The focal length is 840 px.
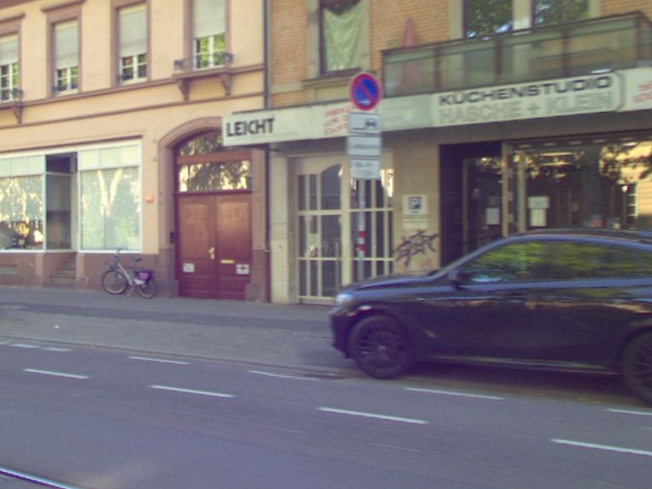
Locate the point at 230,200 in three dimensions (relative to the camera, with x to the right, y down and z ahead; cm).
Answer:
(-218, -98, 1928)

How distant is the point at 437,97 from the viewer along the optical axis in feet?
49.0

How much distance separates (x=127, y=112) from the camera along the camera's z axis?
20385mm

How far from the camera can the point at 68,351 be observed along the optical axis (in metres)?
12.4

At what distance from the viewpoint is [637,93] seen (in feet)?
44.7

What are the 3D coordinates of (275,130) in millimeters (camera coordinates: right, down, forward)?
(-989, -2136, 16355)

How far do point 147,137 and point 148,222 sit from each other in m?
2.00

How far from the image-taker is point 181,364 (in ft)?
37.6

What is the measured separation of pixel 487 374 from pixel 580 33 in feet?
21.4

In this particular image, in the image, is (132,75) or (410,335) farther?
(132,75)

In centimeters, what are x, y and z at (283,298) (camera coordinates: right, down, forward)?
(-94, 112, 1839)

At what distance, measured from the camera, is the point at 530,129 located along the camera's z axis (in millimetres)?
16093

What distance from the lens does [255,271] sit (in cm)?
1870

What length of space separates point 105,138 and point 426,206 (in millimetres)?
8583

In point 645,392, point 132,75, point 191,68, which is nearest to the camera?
point 645,392

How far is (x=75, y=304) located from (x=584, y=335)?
12510 millimetres

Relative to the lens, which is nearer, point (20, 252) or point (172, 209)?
point (172, 209)

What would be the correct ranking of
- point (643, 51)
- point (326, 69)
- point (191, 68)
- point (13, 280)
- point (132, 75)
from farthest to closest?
point (132, 75), point (13, 280), point (191, 68), point (326, 69), point (643, 51)

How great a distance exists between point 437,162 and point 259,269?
4.45 meters

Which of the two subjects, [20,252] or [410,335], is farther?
[20,252]

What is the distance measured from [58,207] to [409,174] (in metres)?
10.4

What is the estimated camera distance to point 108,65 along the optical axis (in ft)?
68.0

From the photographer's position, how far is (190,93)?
64.0 ft
